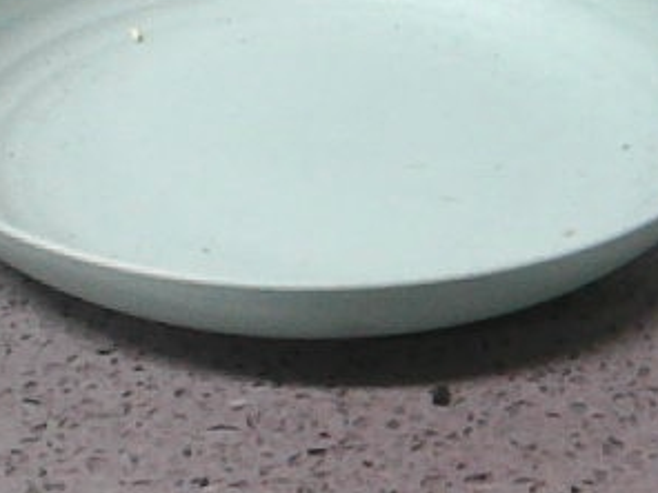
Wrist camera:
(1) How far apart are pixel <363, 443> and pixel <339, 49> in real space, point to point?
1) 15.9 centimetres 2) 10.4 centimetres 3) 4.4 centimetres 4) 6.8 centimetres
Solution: 1
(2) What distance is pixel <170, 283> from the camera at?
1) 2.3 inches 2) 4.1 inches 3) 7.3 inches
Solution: 3
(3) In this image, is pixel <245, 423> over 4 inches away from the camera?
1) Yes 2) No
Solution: 1
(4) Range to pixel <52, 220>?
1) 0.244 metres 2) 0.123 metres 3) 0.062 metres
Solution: 1
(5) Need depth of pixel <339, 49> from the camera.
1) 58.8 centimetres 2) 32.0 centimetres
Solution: 2
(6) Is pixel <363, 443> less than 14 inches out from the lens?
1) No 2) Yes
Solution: 2
